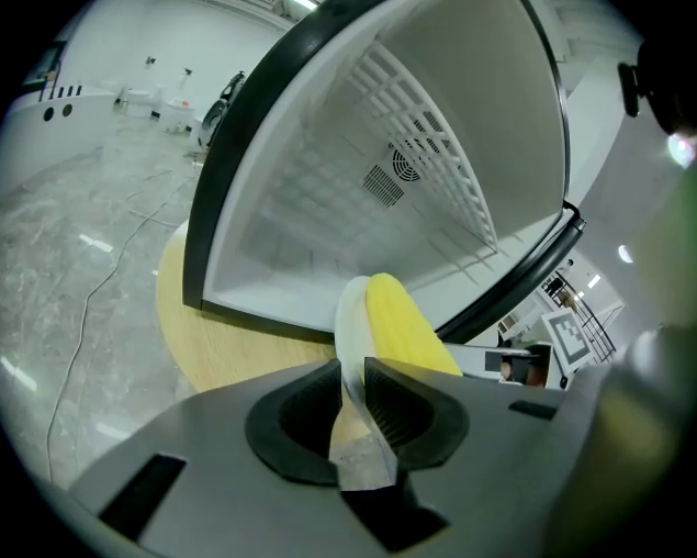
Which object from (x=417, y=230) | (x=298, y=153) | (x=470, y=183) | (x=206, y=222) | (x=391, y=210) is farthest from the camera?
(x=417, y=230)

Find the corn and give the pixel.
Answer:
[406, 328]

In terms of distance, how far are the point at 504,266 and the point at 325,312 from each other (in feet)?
1.071

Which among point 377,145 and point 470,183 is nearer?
point 470,183

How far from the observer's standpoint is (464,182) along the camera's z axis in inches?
6.43

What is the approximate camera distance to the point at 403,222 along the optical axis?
360 millimetres

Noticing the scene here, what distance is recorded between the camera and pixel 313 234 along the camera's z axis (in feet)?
1.096

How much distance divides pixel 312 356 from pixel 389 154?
0.361 meters

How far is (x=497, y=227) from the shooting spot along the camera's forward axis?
25.8 centimetres

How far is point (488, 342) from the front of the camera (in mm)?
269

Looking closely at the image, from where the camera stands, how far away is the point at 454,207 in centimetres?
26.9

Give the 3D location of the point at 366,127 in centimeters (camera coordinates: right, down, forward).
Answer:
(2.9, -25.1, 21.9)

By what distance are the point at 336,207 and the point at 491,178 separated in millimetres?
360

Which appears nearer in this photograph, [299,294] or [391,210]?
[299,294]

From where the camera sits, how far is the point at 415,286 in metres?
0.379

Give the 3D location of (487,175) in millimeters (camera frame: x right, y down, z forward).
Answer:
(317, -238, 274)

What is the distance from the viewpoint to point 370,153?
0.251 meters

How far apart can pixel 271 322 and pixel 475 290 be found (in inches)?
13.53
